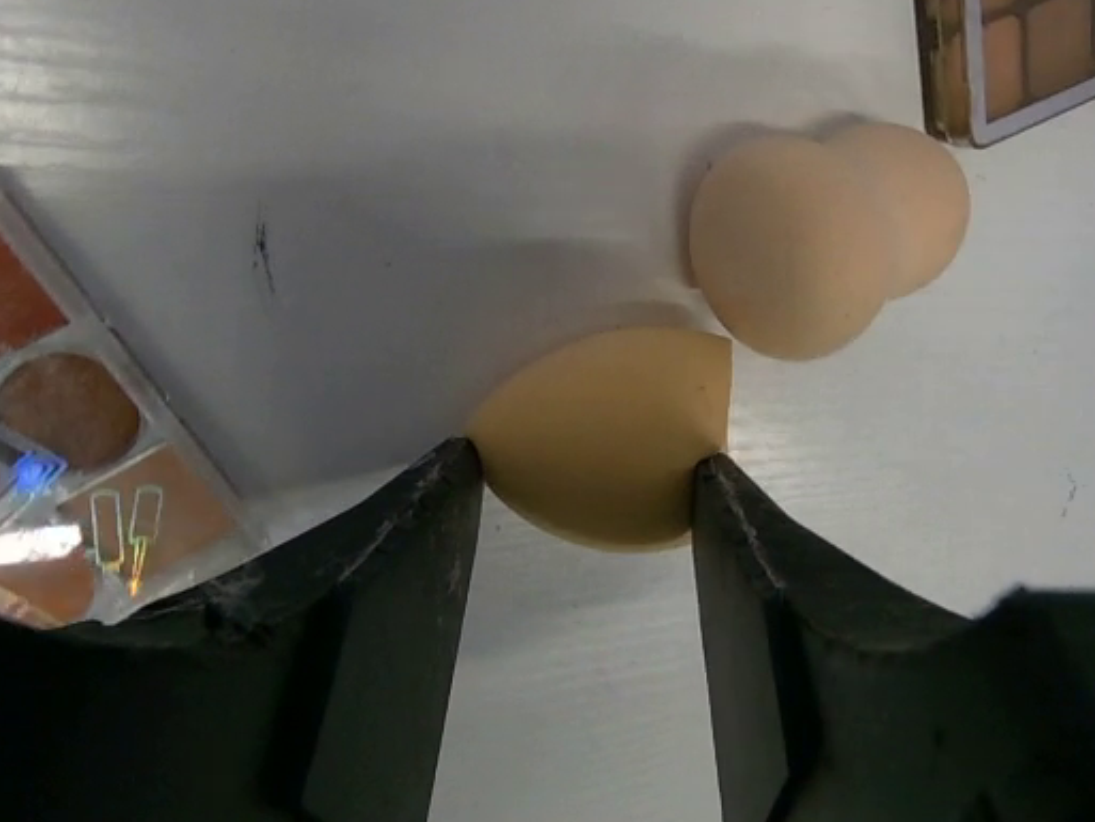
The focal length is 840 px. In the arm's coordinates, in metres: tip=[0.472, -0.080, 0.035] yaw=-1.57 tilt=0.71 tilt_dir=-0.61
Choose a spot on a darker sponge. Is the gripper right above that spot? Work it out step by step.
Darker sponge: pixel (605, 419)
Where the gripper would land: (580, 466)
Gap right in the picture ≈ 0.002 m
Gap up in the picture ≈ 0.010 m
Picture right, in the arm's axes = (cos(yaw), sin(yaw)) = (cos(-1.57), sin(-1.57)) = (0.001, -1.000)
Picture up, in the arm's axes = (-sin(yaw), cos(yaw)) = (1.000, 0.001)
Move = gap right × picture right + gap up × picture up = 0.002 × (0.001, -1.000) + 0.010 × (1.000, 0.001) = (0.010, -0.002) m
Target = tip + move = (0.472, -0.080) + (0.010, -0.002) = (0.482, -0.082) m
Length of the move = √(0.010² + (-0.002)²) = 0.010 m
Lined up (within 0.02 m)? 0.010 < 0.02, so yes
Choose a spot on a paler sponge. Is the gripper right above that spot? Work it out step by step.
Paler sponge: pixel (818, 238)
Where the gripper would land: (580, 466)
Gap right in the picture ≈ 0.034 m
Gap up in the picture ≈ 0.041 m
Picture right, in the arm's axes = (cos(yaw), sin(yaw)) = (cos(-1.57), sin(-1.57)) = (0.001, -1.000)
Picture up, in the arm's axes = (-sin(yaw), cos(yaw)) = (1.000, 0.001)
Move = gap right × picture right + gap up × picture up = 0.034 × (0.001, -1.000) + 0.041 × (1.000, 0.001) = (0.041, -0.034) m
Target = tip + move = (0.472, -0.080) + (0.041, -0.034) = (0.513, -0.114) m
Length of the move = √(0.041² + (-0.034)²) = 0.053 m
Lined up (within 0.02 m)? 0.053 ≥ 0.02, so no
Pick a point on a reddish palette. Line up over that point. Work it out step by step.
Reddish palette: pixel (39, 408)
Where the gripper would land: (580, 466)
Gap right in the picture ≈ -0.081 m
Gap up in the picture ≈ 0.019 m
Picture right, in the arm's axes = (cos(yaw), sin(yaw)) = (cos(-1.57), sin(-1.57)) = (0.001, -1.000)
Picture up, in the arm's axes = (-sin(yaw), cos(yaw)) = (1.000, 0.001)
Move = gap right × picture right + gap up × picture up = -0.081 × (0.001, -1.000) + 0.019 × (1.000, 0.001) = (0.019, 0.081) m
Target = tip + move = (0.472, -0.080) + (0.019, 0.081) = (0.491, 0.001) m
Length of the move = √(0.019² + 0.081²) = 0.083 m
Already lined up (within 0.02 m)? 0.083 ≥ 0.02, so no
